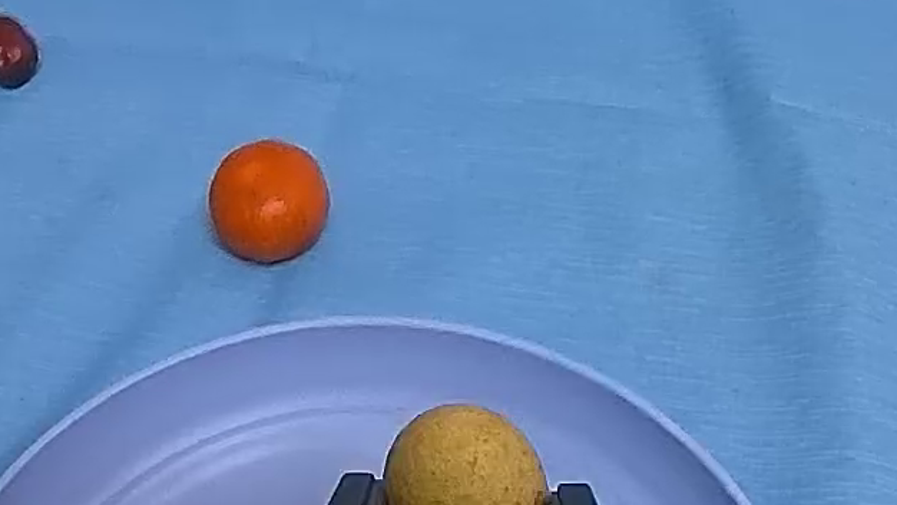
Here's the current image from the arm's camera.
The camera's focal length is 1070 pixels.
1. Which object has less sideways clearance from the picture's right border, the yellow round fruit seen at [464, 487] or the orange fruit seen at [265, 195]?
the yellow round fruit
2. Imagine showing someone this image flipped left-to-right; which object would they see farther left, the orange fruit seen at [265, 195] or the yellow round fruit seen at [464, 487]?
the yellow round fruit
